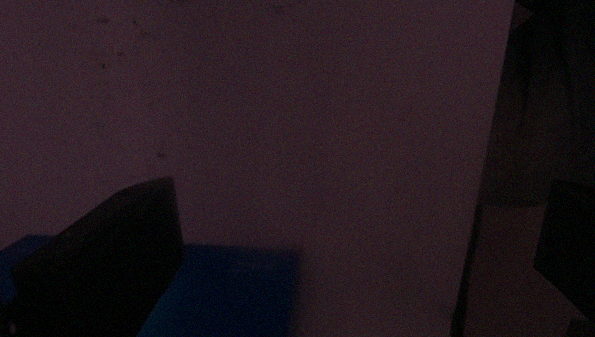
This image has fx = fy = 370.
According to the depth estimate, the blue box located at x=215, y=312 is 245 mm from the camera.
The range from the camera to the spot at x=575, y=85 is 355 mm.
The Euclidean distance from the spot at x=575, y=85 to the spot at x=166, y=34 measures 386 mm.
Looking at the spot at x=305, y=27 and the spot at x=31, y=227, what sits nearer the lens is the spot at x=305, y=27.
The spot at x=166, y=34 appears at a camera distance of 274 mm.
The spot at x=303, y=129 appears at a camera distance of 286 mm.
